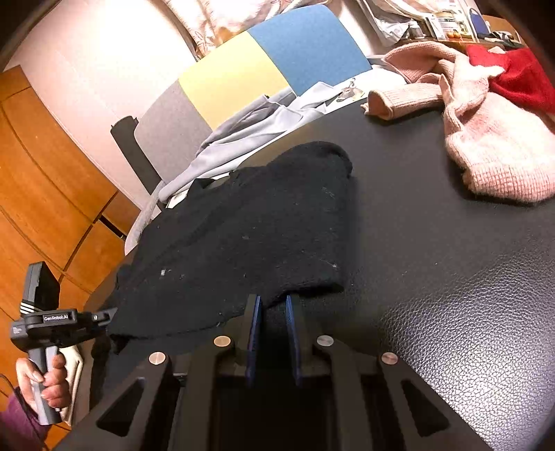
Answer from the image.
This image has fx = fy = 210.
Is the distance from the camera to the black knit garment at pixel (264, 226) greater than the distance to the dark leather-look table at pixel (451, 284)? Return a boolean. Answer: True
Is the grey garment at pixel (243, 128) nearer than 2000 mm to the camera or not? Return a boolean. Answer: True
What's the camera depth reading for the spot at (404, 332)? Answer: The depth is 87 mm.
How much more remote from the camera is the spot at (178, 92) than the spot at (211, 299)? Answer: The gap is 554 mm.
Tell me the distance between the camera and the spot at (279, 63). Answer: The camera is 625 mm from the spot at (279, 63).
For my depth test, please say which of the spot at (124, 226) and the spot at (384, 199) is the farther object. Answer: The spot at (124, 226), by depth.
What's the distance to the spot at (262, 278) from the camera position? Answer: Depth: 146 mm.
